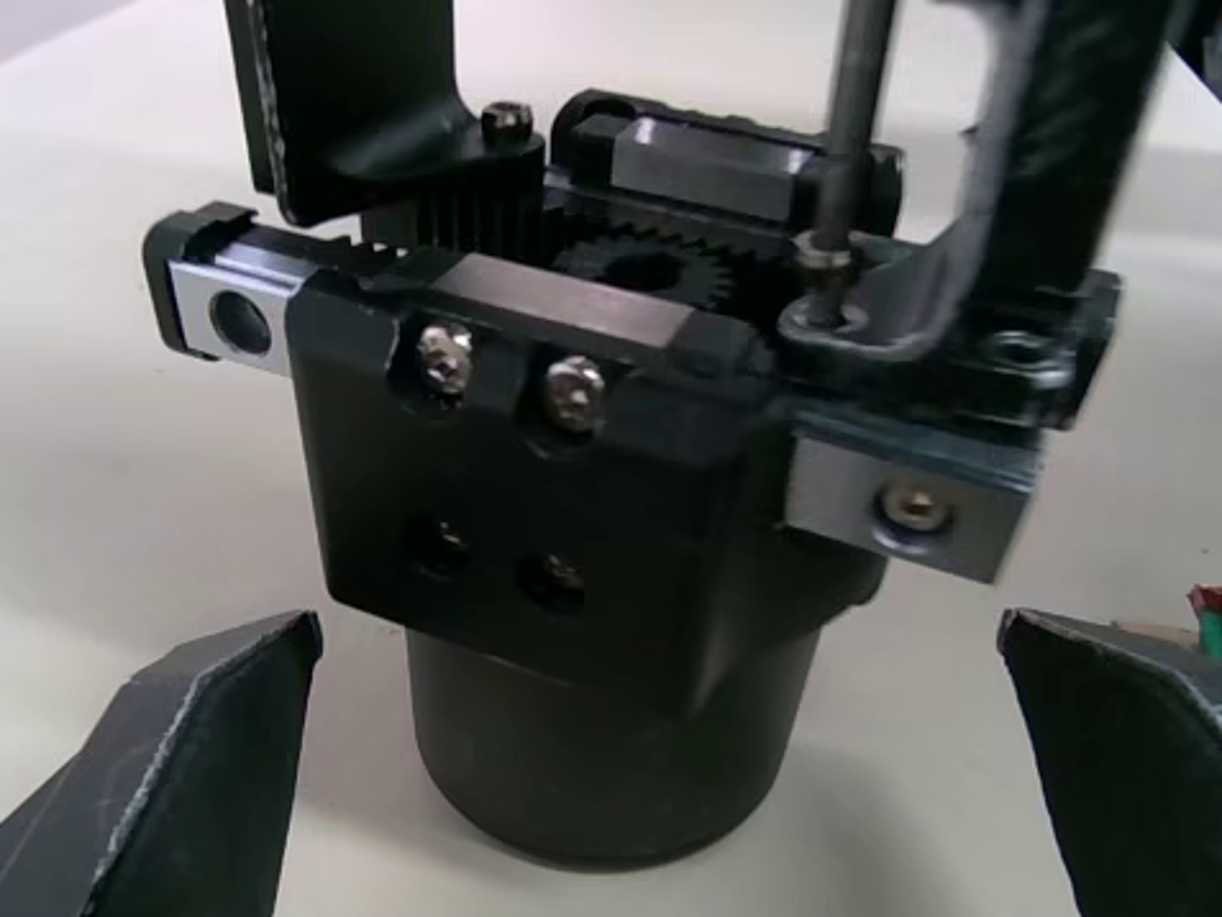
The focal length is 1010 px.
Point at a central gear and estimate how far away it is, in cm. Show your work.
Pixel: (672, 270)
Endpoints: (575, 245), (733, 286)
Apparent size = sqrt((733 - 575)^2 + (286 - 245)^2) = 163 px
Physical size: about 1.6 cm
Depth = focal length * physical size / apparent size = 1010 * 1.6 / 163 = 9.9 cm
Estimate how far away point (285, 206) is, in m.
0.085
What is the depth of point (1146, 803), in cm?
7.6
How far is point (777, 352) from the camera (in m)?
0.077
